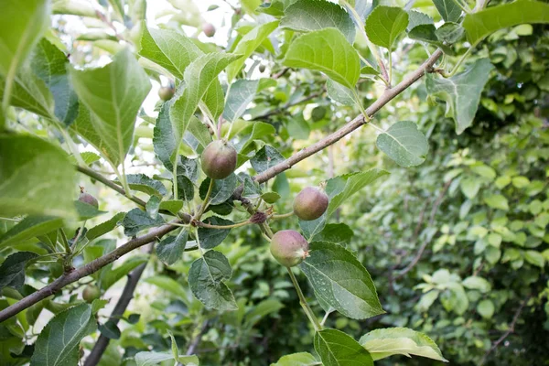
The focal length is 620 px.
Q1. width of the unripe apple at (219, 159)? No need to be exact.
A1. roughly 2cm

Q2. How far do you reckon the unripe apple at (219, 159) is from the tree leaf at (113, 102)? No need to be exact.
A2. roughly 9cm

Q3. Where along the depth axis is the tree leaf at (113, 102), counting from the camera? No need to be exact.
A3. roughly 35cm

